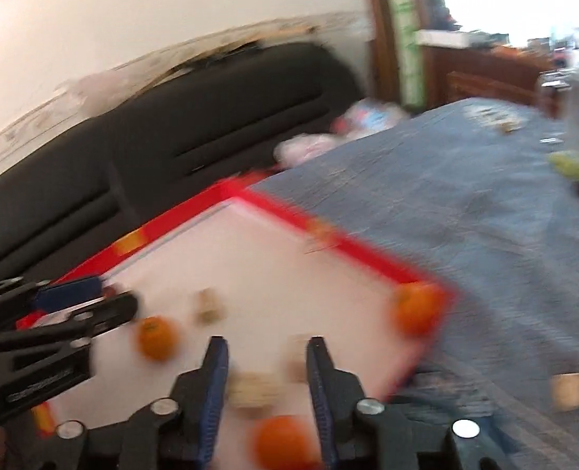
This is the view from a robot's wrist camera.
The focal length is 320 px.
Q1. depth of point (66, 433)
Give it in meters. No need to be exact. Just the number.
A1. 0.05

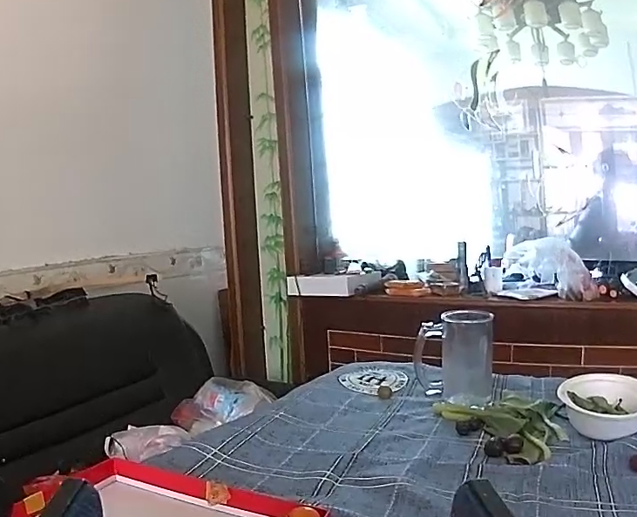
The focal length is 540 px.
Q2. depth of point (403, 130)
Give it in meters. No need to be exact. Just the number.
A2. 1.71

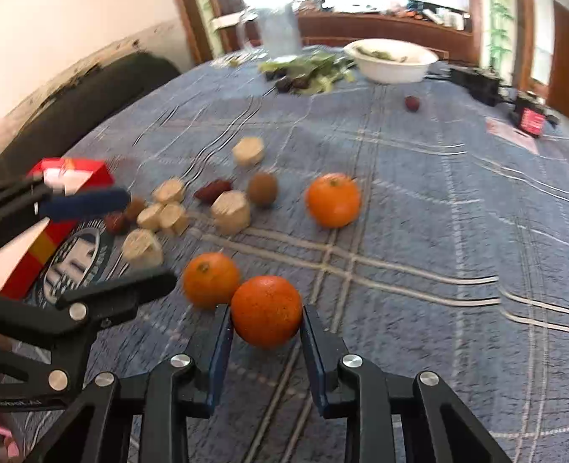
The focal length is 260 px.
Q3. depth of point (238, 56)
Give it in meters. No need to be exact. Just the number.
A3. 0.57

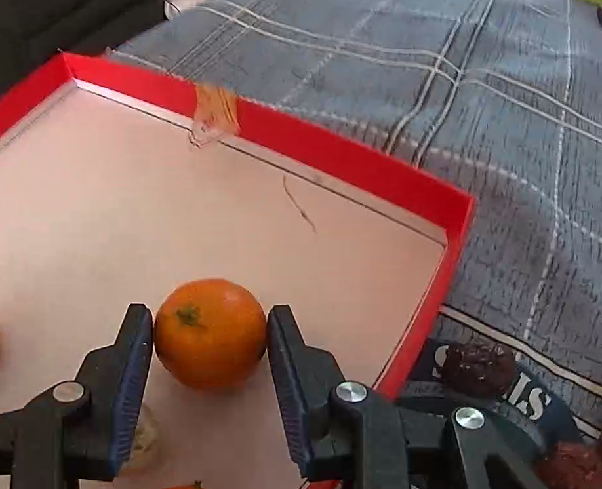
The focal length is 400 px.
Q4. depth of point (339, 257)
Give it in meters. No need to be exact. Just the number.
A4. 0.15

